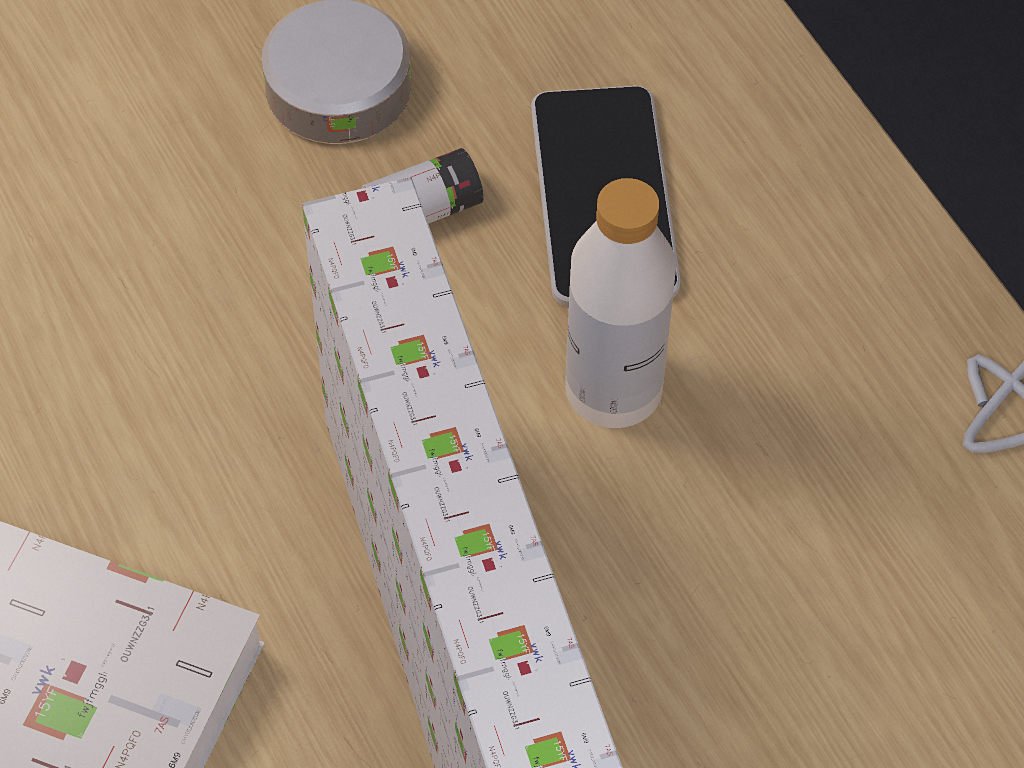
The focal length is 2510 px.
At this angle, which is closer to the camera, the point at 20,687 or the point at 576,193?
the point at 20,687

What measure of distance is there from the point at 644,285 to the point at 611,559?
154mm

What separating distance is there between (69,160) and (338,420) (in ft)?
0.903

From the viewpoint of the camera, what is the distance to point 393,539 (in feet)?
3.782

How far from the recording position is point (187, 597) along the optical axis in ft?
4.102

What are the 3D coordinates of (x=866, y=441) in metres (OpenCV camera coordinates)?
(0.189, 0.031, 1.338)

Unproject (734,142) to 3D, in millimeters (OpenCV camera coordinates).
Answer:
(128, -139, 1443)

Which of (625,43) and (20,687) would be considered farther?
(625,43)

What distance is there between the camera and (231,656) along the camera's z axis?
1233 millimetres

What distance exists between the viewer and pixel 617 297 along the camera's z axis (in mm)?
1239

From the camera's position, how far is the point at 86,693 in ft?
4.010

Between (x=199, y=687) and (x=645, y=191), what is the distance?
12.79 inches

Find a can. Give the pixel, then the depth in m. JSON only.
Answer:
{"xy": [337, 71], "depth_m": 1.424}

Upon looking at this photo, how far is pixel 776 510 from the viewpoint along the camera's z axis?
1.316 meters

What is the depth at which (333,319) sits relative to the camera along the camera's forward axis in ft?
3.825

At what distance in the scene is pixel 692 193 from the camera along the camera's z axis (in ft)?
4.671

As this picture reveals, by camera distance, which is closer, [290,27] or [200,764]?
[200,764]

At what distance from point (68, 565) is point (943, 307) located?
496mm
